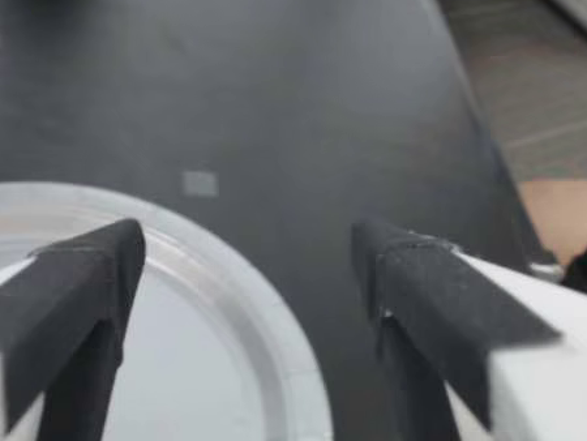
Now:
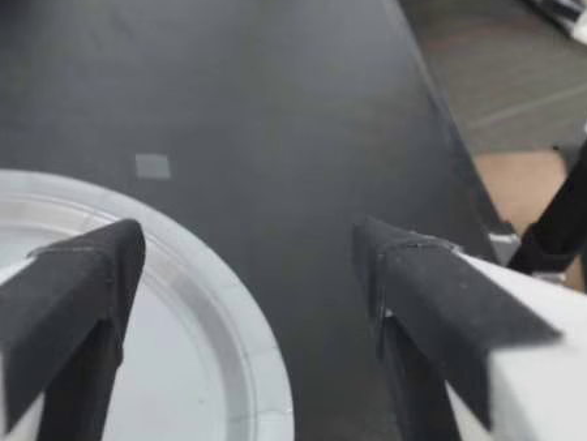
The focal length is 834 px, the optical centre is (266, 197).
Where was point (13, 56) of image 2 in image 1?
[68, 70]
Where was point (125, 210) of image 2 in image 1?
[173, 227]
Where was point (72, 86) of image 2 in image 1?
[124, 102]
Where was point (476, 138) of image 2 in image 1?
[520, 163]
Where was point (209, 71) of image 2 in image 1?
[258, 90]
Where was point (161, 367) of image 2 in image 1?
[202, 385]
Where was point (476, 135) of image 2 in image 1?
[518, 156]
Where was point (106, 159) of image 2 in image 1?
[155, 176]
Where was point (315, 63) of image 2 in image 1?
[362, 85]
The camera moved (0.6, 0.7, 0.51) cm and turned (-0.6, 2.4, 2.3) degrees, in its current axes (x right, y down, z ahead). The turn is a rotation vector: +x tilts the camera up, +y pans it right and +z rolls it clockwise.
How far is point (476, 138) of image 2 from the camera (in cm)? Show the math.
Match in image 1: (520, 163)
Lens distortion: small
Without the rotation = (520, 163) rotated by (0.6, -2.4, -2.3) degrees = (481, 145)
Disparity in y = 145 - 138 = 7 px, too small to triangulate
Depth by eye ≈ 162.3 cm
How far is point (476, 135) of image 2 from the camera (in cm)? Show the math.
Match in image 1: (518, 156)
Lens distortion: small
Without the rotation = (518, 156) rotated by (0.6, -2.4, -2.3) degrees = (478, 138)
Disparity in y = 138 - 135 = 3 px, too small to triangulate
Depth by eye ≈ 163.0 cm
